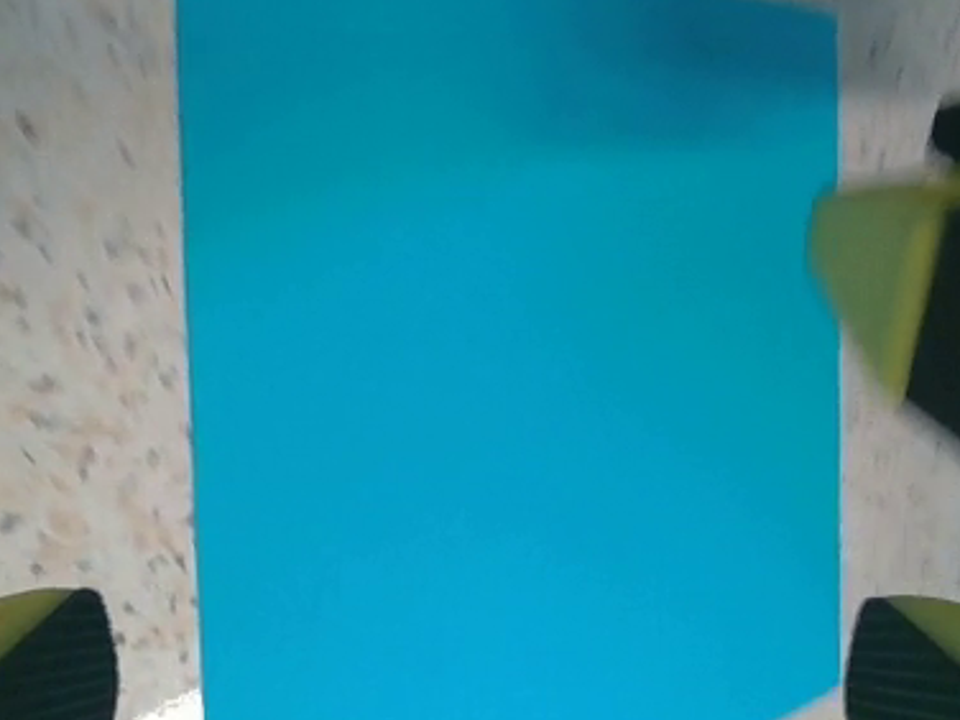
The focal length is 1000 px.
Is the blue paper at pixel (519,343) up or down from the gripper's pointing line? down
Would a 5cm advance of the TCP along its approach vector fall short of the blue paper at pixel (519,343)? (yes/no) yes
